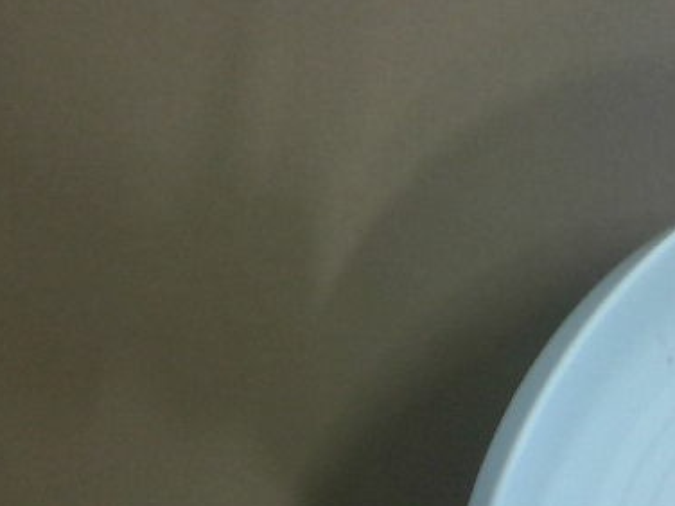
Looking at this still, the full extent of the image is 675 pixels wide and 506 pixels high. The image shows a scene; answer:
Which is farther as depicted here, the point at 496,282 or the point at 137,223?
the point at 496,282

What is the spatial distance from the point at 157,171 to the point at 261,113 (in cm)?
2.2

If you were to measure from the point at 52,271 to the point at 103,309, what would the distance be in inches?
0.44

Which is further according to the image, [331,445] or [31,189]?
[331,445]

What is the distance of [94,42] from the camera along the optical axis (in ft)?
0.493

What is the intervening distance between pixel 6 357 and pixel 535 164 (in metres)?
0.111

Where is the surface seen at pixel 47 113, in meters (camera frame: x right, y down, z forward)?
(-0.051, -0.025, 0.150)

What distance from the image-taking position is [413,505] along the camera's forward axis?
18.0 centimetres

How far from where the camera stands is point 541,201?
7.05 inches

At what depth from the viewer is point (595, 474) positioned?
173 mm

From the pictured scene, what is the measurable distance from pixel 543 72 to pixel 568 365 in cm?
6.3

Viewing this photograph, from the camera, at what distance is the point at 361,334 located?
6.77 inches

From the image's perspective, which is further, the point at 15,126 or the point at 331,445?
the point at 331,445

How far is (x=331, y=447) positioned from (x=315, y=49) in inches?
3.17

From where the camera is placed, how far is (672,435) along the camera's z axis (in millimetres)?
178

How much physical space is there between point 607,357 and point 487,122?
2.15 inches

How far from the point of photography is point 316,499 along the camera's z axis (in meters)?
0.174

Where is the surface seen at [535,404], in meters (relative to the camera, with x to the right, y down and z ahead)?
(0.037, 0.028, 0.155)

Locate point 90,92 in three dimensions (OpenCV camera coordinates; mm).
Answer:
(-44, -29, 151)

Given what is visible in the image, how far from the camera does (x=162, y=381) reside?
162mm

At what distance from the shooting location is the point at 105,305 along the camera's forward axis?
0.157 metres
